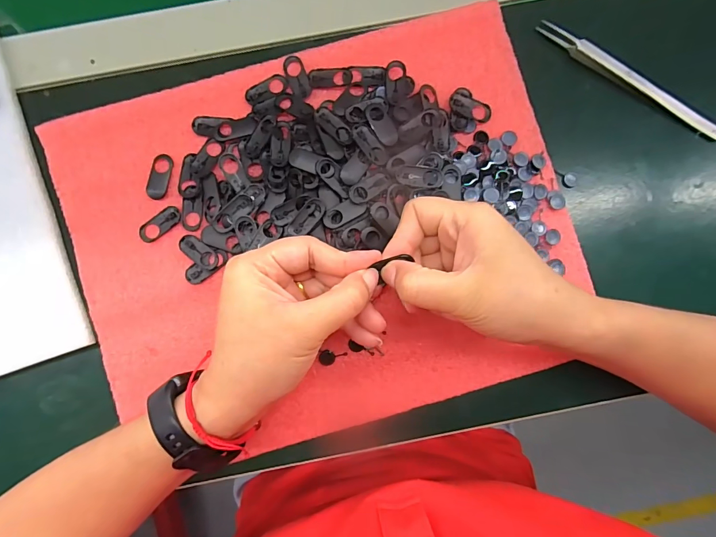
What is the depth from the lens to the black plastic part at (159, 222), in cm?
27.3
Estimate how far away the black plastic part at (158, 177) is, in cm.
27.4
